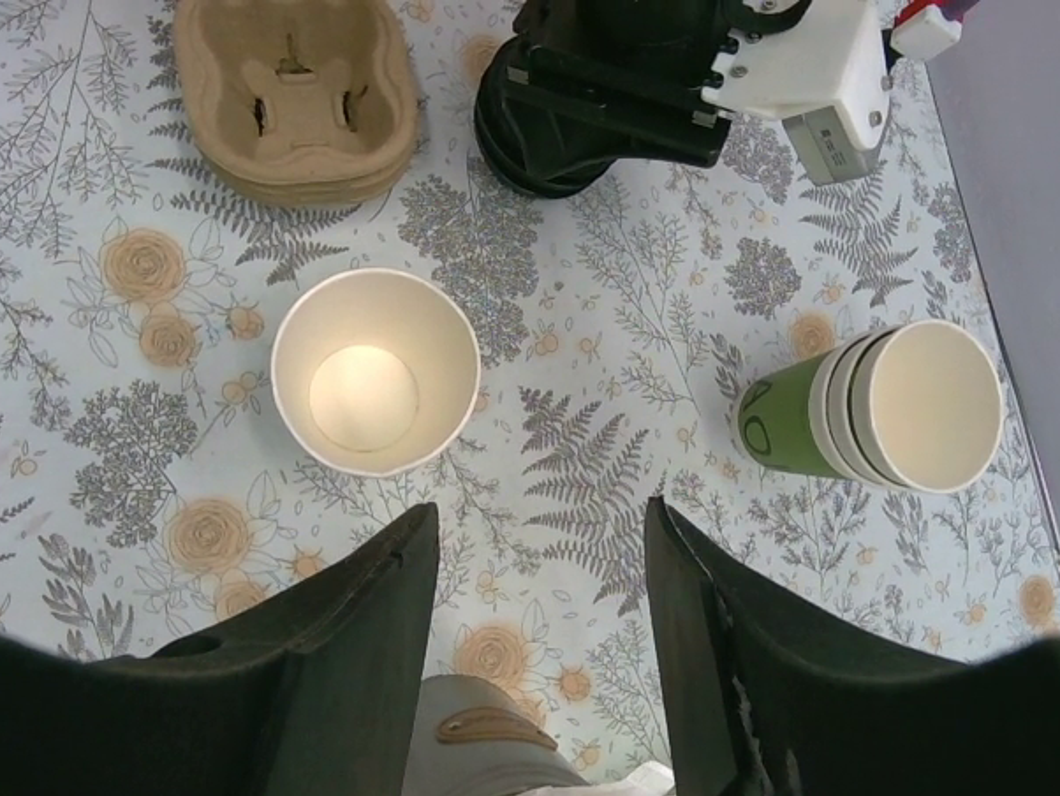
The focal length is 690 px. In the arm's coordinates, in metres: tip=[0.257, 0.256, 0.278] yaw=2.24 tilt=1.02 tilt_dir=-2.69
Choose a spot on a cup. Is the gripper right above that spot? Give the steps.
Cup: pixel (925, 388)
Spot straight below the gripper: (397, 512)
Gap right in the image ≈ 0.243 m
Gap up in the image ≈ 0.063 m
Image right, in the arm's axes = (cos(yaw), sin(yaw)) = (cos(2.24), sin(2.24)) = (-0.620, 0.784)
Image up, in the arm's axes = (-sin(yaw), cos(yaw)) = (-0.784, -0.620)
Move = gap right × image right + gap up × image up = 0.243 × (-0.620, 0.784) + 0.063 × (-0.784, -0.620) = (-0.200, 0.151) m
Goal = tip + move = (0.257, 0.256) + (-0.200, 0.151) = (0.057, 0.407) m
Length of the move = √((-0.200)² + 0.151²) = 0.251 m
Lined up (within 0.02 m)? 0.251 ≥ 0.02, so no
